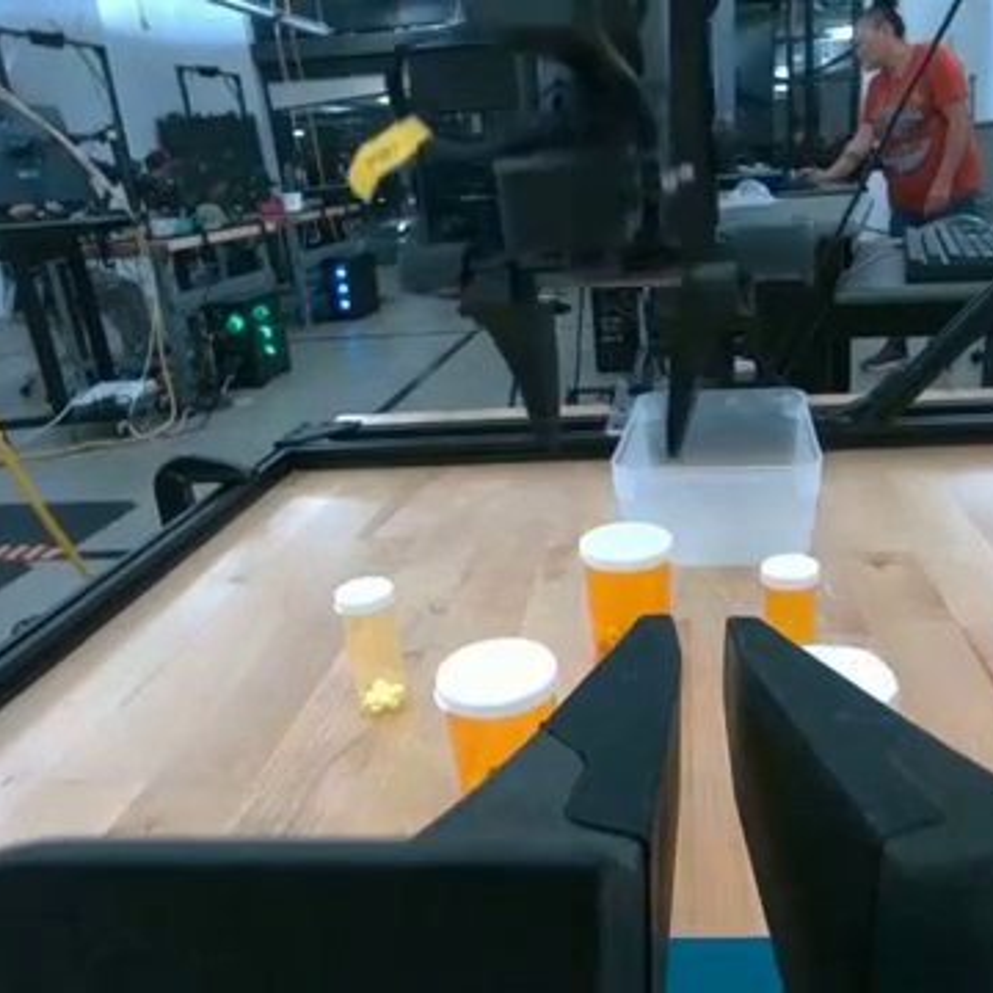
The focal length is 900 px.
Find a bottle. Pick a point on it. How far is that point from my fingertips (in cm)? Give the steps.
Where the fingertips would meet: pixel (704, 662), depth ≈ 11.0 cm
Bottle: pixel (368, 594), depth ≈ 40.6 cm
Ahead = object depth - fingertip depth = 40.6 - 11.0 = 29.6 cm
Right of the fingertips ≈ -12.5 cm
Down from the fingertips ≈ 2.1 cm
Straight-line distance = √(ahead² + right² + down²) = √(29.6² + (-12.5)² + 2.1²) = 32.2 cm
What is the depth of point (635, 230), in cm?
33.7
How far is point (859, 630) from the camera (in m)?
0.466
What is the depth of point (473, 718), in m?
0.312
